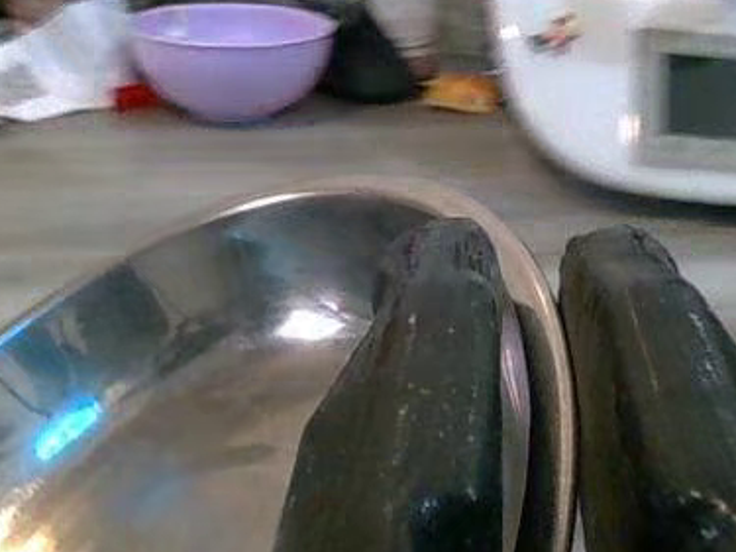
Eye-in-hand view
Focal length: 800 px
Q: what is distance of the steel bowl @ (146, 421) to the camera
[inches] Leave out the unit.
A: 7.7
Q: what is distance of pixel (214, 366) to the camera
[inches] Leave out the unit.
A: 7.7
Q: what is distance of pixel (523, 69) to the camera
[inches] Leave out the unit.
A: 17.3
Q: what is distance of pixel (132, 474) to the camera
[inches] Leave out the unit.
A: 7.4
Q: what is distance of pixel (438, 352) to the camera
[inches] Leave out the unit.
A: 2.8
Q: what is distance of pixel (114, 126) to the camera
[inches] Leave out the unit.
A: 21.2
